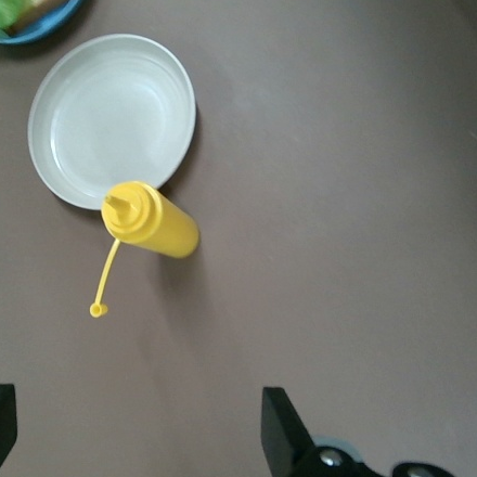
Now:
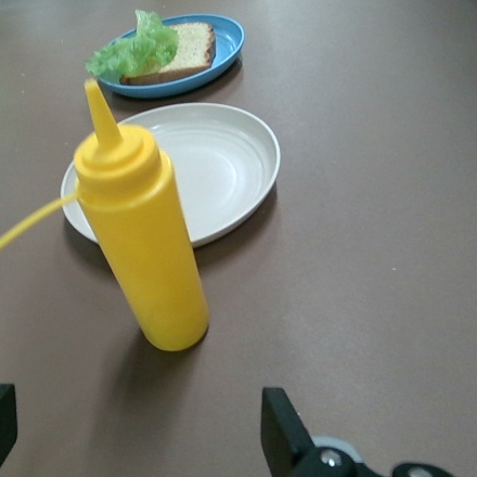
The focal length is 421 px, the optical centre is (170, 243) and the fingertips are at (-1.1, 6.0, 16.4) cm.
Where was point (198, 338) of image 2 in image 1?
[197, 242]
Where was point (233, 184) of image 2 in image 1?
[161, 108]
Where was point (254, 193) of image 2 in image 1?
[180, 111]
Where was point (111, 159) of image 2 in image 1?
[134, 218]
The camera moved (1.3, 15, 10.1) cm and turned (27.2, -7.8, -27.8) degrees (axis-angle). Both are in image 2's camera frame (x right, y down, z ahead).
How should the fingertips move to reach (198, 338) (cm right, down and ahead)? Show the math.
In image 1: (197, 242)
Lens distortion: small
With the camera's turn undone = (197, 242) rotated by (-27.2, 7.8, 27.8) degrees = (205, 483)
Parallax in y = 483 − 338 = 145 px
Pixels from centre = 483 − 243 = 240 px
Depth = (focal length × move down − pixels from centre × move ahead) ÷ parallax = (421 × 15 − 240 × 10.1) ÷ 145 = (6315 − 2424) ÷ 145 = 3891 ÷ 145 = 26.8 cm
Right of the camera = (x − centre x) × depth ÷ focal length = (198 − 170) × 26.8 ÷ 421 = 1.8 cm
Down from the camera = (y − centre y) × depth ÷ focal length = (338 − 243) × 26.8 ÷ 421 = 6.0 cm
Offset = (right, down, depth) − fingertips = (1.8, 6.0, 26.8) − (-1.1, 6.0, 16.4) = (2.9, 0.0, 10.4) cm
Is that point where the fingertips would close? no
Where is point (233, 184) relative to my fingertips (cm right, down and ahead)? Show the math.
In image 1: (161, 108)
Lens distortion: small
With the camera's turn undone = (161, 108) rotated by (-27.2, 7.8, 27.8) degrees = (232, 330)
Parallax in y = 330 − 184 = 146 px
Pixels from centre = 330 − 243 = 87 px
Depth = (focal length × move down − pixels from centre × move ahead) ÷ parallax = (421 × 15 − 87 × 10.1) ÷ 146 = (6315 − 878.7) ÷ 146 = 5436.3 ÷ 146 = 37.2 cm
Right of the camera = (x − centre x) × depth ÷ focal length = (233 − 170) × 37.2 ÷ 421 = 5.6 cm
Down from the camera = (y − centre y) × depth ÷ focal length = (184 − 243) × 37.2 ÷ 421 = -5.2 cm
Offset = (right, down, depth) − fingertips = (5.6, -5.2, 37.2) − (-1.1, 6.0, 16.4) = (6.7, -11.2, 20.8) cm
Is that point where the fingertips would close? no
